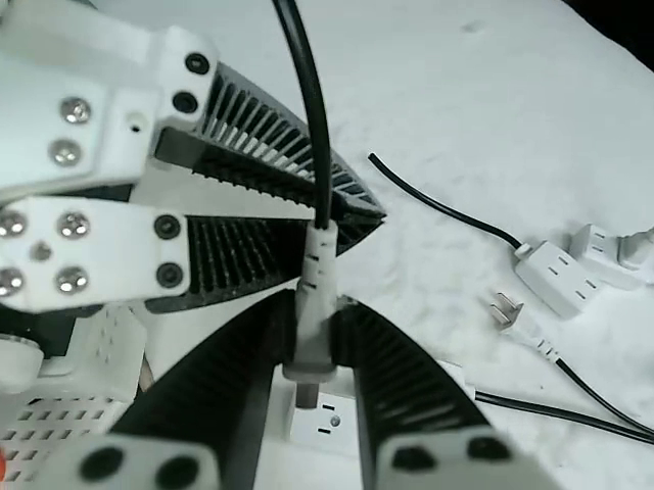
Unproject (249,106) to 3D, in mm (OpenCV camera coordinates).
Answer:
(-22, -36, 118)

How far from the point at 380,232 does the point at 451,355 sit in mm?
94

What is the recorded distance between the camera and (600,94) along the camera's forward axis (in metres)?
0.404

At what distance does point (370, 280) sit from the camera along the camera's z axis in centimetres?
30.2

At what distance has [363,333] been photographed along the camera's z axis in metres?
0.118

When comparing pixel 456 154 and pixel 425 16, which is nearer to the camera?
pixel 456 154

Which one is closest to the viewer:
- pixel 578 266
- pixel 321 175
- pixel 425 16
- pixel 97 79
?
pixel 97 79

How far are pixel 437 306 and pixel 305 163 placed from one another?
196mm

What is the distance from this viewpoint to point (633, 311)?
0.308m

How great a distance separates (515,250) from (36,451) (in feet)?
0.977

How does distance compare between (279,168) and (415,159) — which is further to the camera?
(415,159)

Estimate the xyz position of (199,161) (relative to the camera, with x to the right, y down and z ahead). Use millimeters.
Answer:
(-35, -21, 118)

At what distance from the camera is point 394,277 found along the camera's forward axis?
304 millimetres

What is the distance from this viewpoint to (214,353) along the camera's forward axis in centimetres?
10.2

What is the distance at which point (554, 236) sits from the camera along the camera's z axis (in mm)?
331

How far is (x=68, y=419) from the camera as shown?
8.92 inches

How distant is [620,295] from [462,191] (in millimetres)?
127

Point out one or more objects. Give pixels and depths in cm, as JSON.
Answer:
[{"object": "white outlet socket", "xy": [325, 417], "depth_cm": 24.2}, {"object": "white two-prong plug", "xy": [312, 277], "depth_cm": 11.8}]
